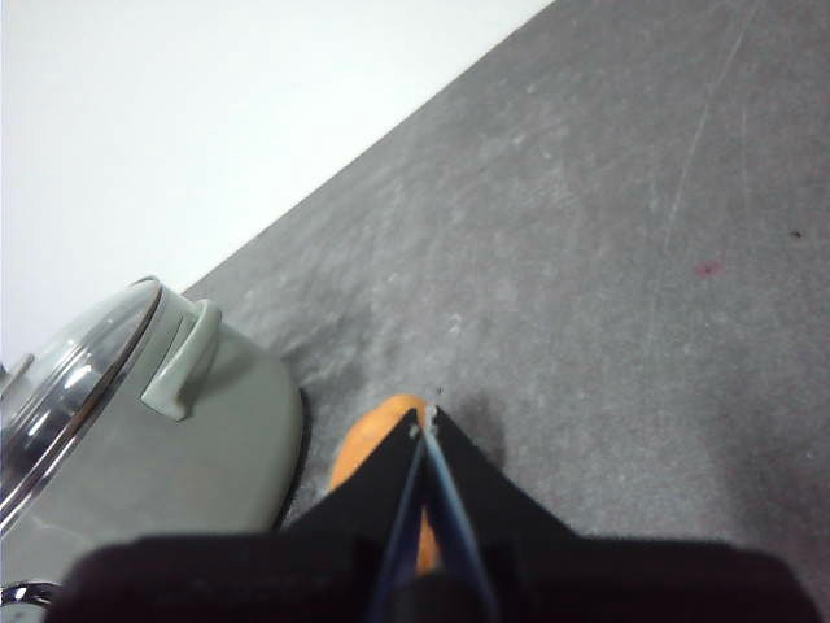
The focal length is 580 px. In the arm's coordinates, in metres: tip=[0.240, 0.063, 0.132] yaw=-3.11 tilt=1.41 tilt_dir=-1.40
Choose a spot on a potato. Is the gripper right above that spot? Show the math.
Potato: at (366, 436)
Where the gripper would land: below the picture
Error right in the picture ≈ -0.073 m
Error up in the picture ≈ 0.081 m
Picture right, in the arm's axes = (cos(yaw), sin(yaw)) = (cos(-3.11), sin(-3.11)) = (-1.000, -0.032)
Picture up, in the arm's axes = (-sin(yaw), cos(yaw)) = (0.032, -1.000)
Move = error right × picture right + error up × picture up = -0.073 × (-1.000, -0.032) + 0.081 × (0.032, -1.000) = (0.076, -0.079) m
Target = tip + move = (0.240, 0.063) + (0.076, -0.079) = (0.316, -0.016) m
Length of the move = √(0.076² + (-0.079)²) = 0.110 m
Lined up (within 0.02 m)? 0.110 ≥ 0.02, so no
